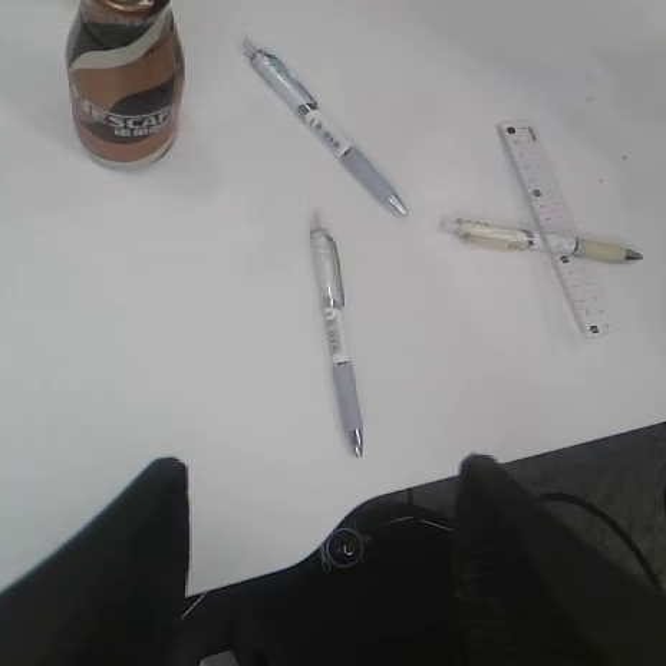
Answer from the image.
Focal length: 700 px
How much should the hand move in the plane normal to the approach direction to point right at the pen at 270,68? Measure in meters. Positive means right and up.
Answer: (-0.031, 0.061)
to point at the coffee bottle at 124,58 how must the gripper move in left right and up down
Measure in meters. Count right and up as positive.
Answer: (-0.087, 0.069)
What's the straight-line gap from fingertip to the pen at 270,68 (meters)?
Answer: 0.378
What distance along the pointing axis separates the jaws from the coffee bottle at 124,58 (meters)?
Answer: 0.234
